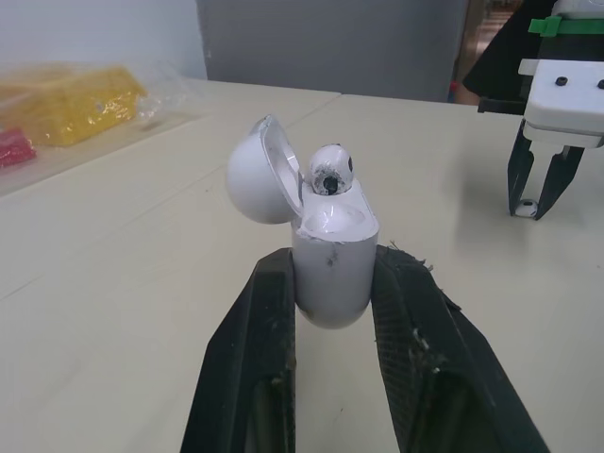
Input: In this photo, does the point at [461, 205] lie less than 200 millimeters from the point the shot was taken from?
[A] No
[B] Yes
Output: A
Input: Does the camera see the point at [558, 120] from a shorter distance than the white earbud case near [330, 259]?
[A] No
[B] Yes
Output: A
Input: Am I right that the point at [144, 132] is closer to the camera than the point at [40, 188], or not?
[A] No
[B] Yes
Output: A
